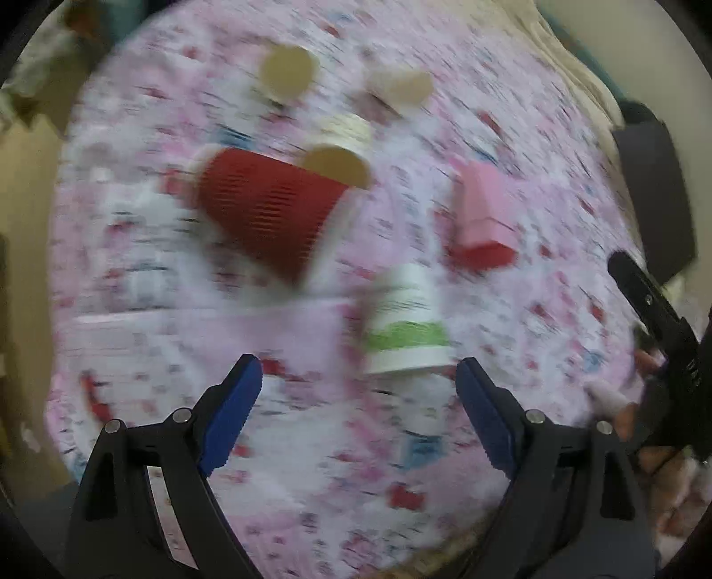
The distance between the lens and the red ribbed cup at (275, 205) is 16.4 cm.
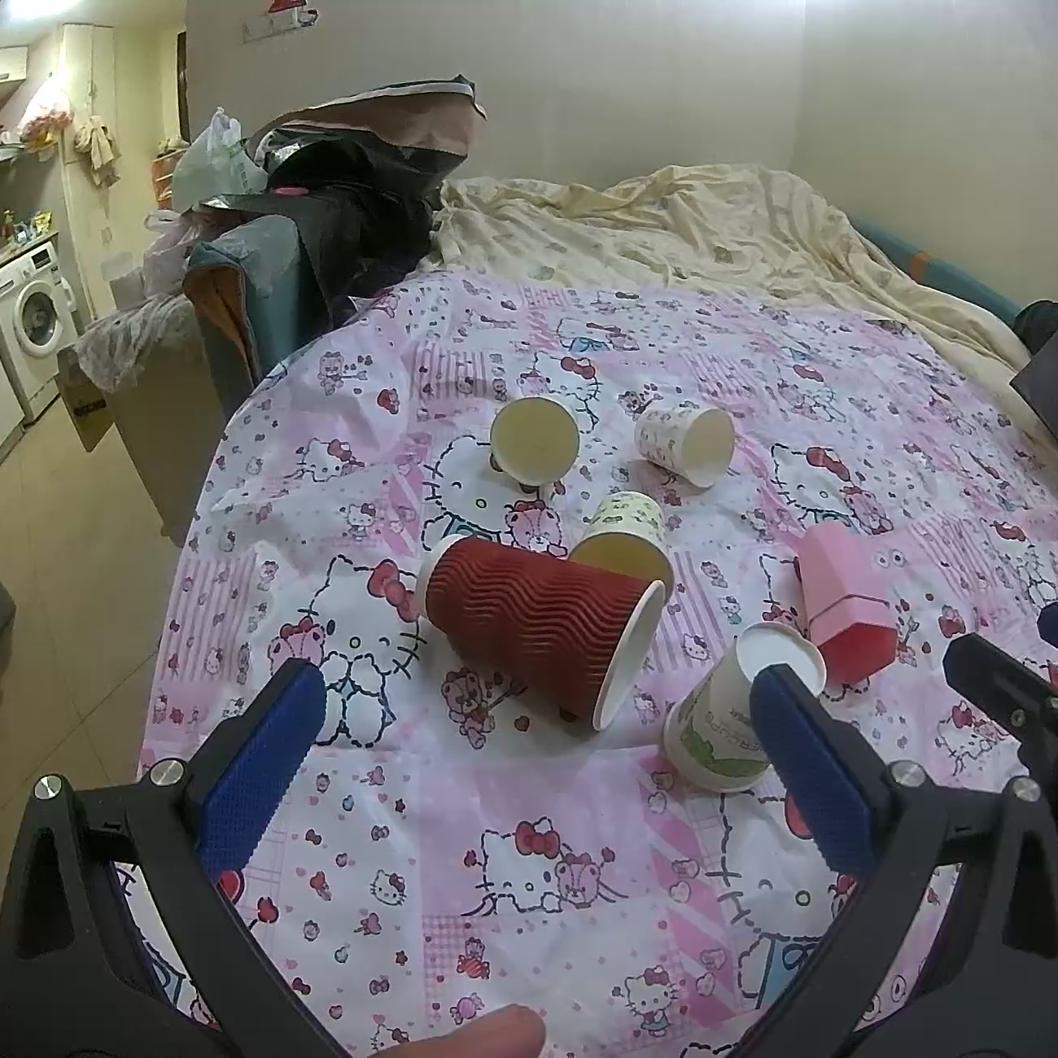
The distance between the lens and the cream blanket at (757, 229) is 118.2 cm.
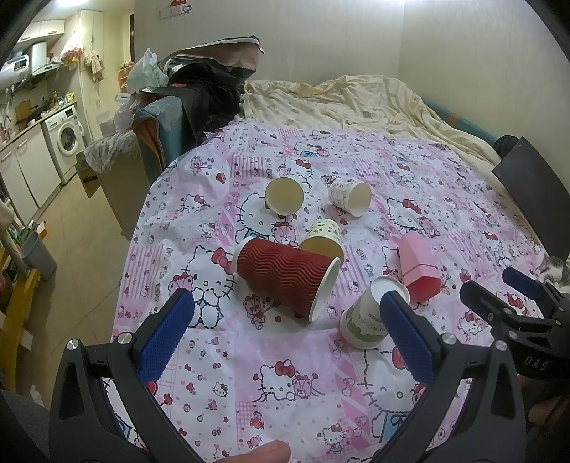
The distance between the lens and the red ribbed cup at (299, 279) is 24.1 cm.
